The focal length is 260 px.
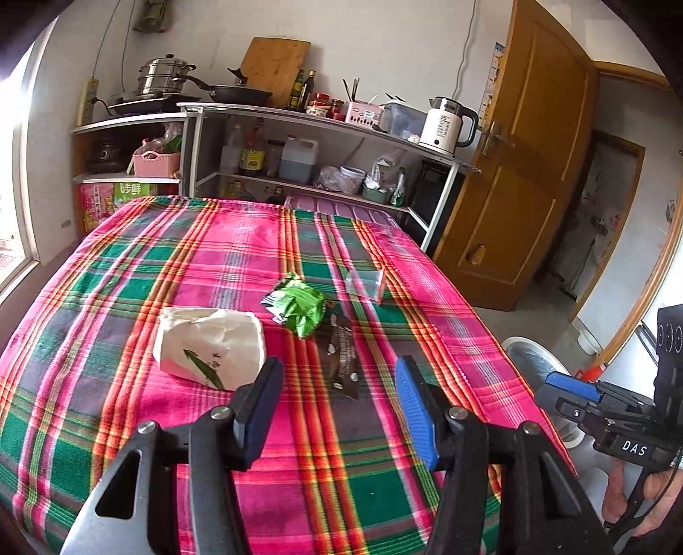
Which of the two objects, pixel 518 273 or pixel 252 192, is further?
pixel 518 273

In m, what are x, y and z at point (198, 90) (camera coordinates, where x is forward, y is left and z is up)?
(0.807, 0.639, 0.936)

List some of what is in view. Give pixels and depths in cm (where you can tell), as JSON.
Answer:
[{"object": "dark wrapper", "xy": [341, 354], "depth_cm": 22.2}, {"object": "clear plastic bag", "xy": [366, 283]}, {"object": "crumpled green wrapper", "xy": [298, 308], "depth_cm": 23.4}, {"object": "white tissue pack", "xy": [211, 346], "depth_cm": 16.8}, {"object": "plaid-covered table", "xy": [213, 265], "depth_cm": 28.6}]

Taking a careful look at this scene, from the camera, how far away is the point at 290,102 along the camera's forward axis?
38.71 inches

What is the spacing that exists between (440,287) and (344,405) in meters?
0.265

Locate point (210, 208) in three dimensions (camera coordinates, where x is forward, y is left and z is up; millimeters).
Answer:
(414, 228, 152)

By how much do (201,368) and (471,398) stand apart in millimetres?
237

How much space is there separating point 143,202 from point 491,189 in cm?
129.2

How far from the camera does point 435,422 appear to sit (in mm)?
71

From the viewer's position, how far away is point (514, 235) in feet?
3.824

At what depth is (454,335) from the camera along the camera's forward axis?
29.5 cm

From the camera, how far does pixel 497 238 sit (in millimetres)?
1167

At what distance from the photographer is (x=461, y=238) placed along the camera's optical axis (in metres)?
1.154

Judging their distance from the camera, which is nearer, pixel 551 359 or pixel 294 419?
pixel 294 419

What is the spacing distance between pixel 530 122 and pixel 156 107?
5.302 ft

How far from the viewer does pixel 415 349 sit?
25.8 centimetres

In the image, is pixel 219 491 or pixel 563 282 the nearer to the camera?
pixel 219 491

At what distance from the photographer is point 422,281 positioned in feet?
1.261
